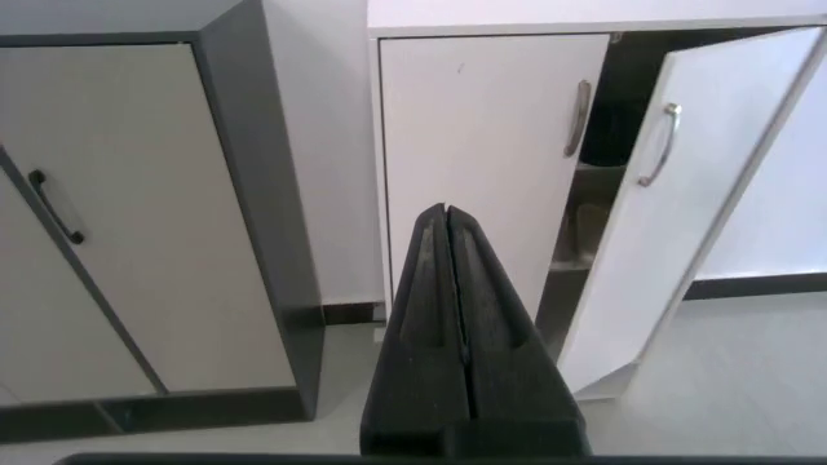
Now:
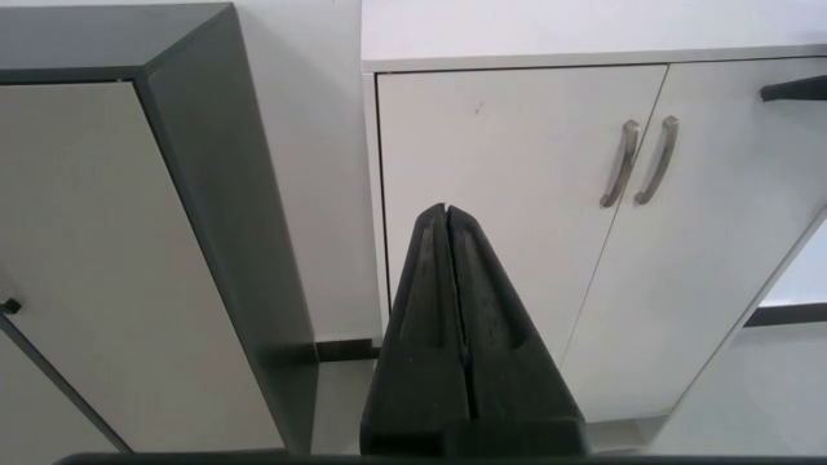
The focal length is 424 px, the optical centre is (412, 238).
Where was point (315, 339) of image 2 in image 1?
[322, 301]
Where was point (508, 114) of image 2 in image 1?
[484, 74]
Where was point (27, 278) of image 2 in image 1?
[92, 214]
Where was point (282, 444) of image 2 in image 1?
[294, 386]
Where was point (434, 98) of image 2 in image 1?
[425, 61]
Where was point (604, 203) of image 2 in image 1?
[566, 153]
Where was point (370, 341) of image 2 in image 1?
[372, 305]
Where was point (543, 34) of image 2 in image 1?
[512, 12]
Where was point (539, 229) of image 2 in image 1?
[513, 176]
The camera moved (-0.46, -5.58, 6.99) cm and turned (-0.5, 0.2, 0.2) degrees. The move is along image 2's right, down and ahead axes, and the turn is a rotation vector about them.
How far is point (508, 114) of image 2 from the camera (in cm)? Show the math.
Match in image 1: (484, 74)
Lens distortion: small
With the camera's turn undone = (484, 74) rotated by (0.5, -0.2, -0.2) degrees = (482, 70)
Parallax in y = 70 - 114 = -44 px
Pixels from centre = 70 - 238 = -168 px
Depth = (focal length * move down - pixels from centre * move ahead) / parallax = (424 * (-5.58) - (-168) * 6.99) / (-44) = (-2365.92 - (-1174.32)) / (-44) = -1191.6 / (-44) = 27.1 cm
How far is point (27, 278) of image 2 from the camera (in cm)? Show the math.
Match in image 1: (92, 214)
Lens distortion: small
With the camera's turn undone = (92, 214) rotated by (0.5, -0.2, -0.2) degrees = (89, 211)
Parallax in y = 211 - 278 = -67 px
Pixels from centre = 211 - 238 = -27 px
Depth = (focal length * move down - pixels from centre * move ahead) / parallax = (424 * (-5.58) - (-27) * 6.99) / (-67) = (-2365.92 - (-188.73)) / (-67) = -2177.19 / (-67) = 32.5 cm
